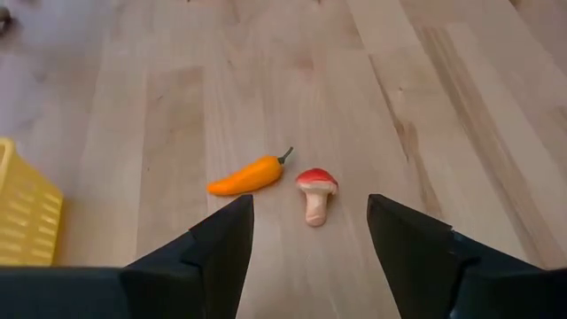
[request] The yellow tray @ (25, 217) is less than 9 cm from camera, true?
[reply] Nope.
[request] I'm trying to tell which is farther from the camera, the point at (221, 71) or the orange pepper @ (248, 174).
[reply] The point at (221, 71).
[request] From this vantage point, how far off is the red-capped mushroom @ (315, 192) in cm? Roughly is fine.
[reply] 17 cm.
[request] I need to know: is the point at (324, 200) over 30 cm from the camera?
[reply] Nope.
[request] How far away from the viewer does the point at (199, 251) sit in cm? Roughly is fine.
[reply] 6 cm.
[request] Tell me the distance between the red-capped mushroom @ (315, 192) and the orange pepper @ (248, 174). Use cm. Roughly is fine.
[reply] 5 cm.
